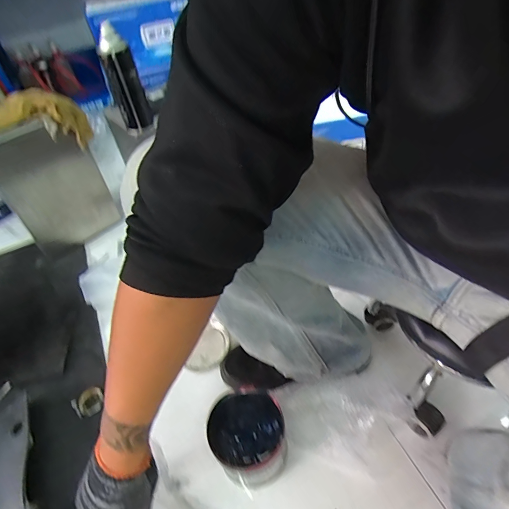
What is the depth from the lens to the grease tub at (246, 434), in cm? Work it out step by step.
Edge pixels: (248, 392), (248, 489)
Real size across the line of sight ~ 15.8 cm
Size in pixels = 489 - 392 = 97 px
Focal length ~ 360 px
Depth = focal length * real size / size in pixels = 360 * 15.8 / 97 = 58.6 cm
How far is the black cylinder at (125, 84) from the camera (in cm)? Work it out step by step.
Edge pixels: (102, 22), (142, 130)
Real size across the line of sight ~ 23.2 cm
Size in pixels = sqrt((142 - 102)**2 + (130 - 22)**2) = 115 px
Depth = focal length * real size / size in pixels = 360 * 23.2 / 115 = 72.6 cm
